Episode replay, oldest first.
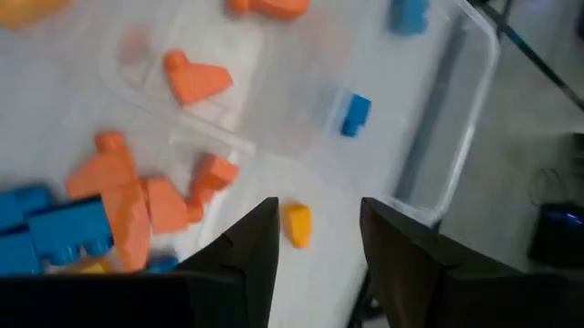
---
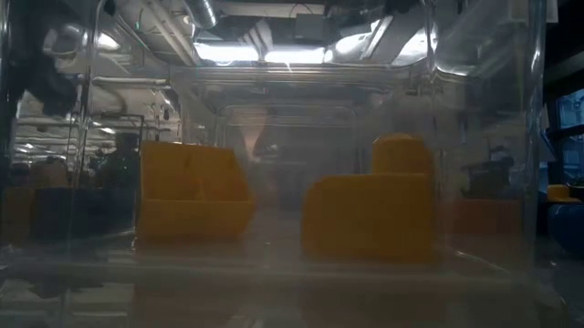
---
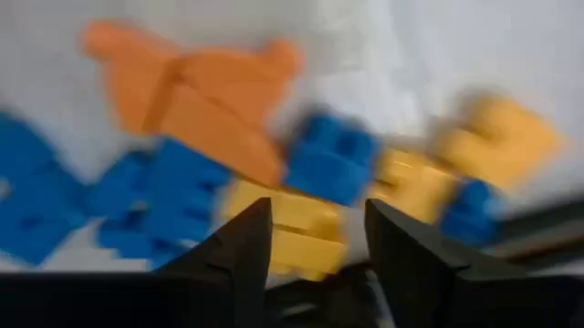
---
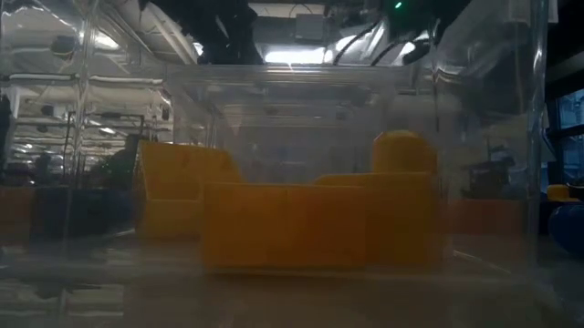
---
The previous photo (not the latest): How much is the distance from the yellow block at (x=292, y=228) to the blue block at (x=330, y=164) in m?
0.07
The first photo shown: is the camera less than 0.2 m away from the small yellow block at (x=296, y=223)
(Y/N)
N
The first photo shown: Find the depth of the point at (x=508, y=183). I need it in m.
2.08
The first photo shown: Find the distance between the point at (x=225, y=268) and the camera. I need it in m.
0.06
